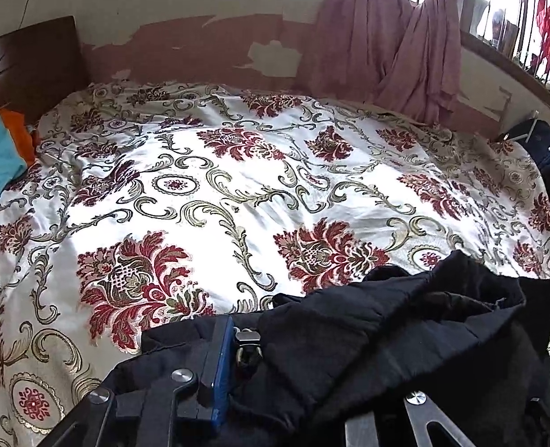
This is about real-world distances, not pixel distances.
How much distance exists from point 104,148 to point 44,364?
67.6 cm

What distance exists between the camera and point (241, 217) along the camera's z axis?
0.432 meters

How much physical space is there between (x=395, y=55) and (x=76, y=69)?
1.427 metres

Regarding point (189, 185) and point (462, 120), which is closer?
point (189, 185)

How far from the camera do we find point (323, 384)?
0.244ft

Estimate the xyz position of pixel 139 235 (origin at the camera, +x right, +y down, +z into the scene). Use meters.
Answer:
(-0.178, 0.012, 0.331)

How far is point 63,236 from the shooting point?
326mm

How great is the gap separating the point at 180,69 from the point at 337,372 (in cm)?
132.6

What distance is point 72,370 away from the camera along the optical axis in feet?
0.636

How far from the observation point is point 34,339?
0.199m

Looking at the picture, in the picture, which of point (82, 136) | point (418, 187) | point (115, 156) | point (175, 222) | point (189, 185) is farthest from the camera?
point (82, 136)

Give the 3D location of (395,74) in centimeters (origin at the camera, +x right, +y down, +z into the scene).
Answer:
(48.4, -60.6, 90.9)

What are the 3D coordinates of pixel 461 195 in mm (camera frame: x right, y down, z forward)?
(509, -91, 623)

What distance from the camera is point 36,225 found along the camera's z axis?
41.9cm

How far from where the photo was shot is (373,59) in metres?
0.898

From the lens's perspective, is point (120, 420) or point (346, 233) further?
point (346, 233)

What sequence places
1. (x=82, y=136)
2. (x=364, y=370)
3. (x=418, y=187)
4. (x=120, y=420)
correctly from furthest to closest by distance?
(x=82, y=136), (x=418, y=187), (x=364, y=370), (x=120, y=420)

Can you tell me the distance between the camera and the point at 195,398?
65 mm

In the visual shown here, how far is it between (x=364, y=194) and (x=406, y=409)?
1.562 feet

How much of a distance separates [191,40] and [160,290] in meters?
1.148

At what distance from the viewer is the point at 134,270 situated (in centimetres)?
29.3

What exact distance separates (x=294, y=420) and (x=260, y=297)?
0.991 ft

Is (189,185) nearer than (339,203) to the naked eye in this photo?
Yes
